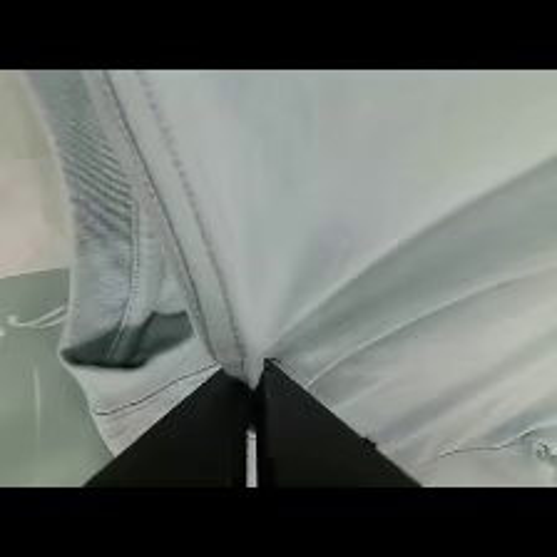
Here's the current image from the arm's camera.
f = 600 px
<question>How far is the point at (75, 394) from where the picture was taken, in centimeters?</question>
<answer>About 23.3 centimeters</answer>
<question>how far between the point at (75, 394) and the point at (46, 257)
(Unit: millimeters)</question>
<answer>About 63 millimeters</answer>
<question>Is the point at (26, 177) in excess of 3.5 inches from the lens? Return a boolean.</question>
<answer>True</answer>
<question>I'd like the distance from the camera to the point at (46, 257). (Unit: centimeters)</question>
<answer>About 19.6 centimeters</answer>
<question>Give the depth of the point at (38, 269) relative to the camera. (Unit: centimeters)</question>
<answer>About 19.8 centimeters</answer>
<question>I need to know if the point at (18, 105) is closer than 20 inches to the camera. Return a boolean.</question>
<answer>True</answer>
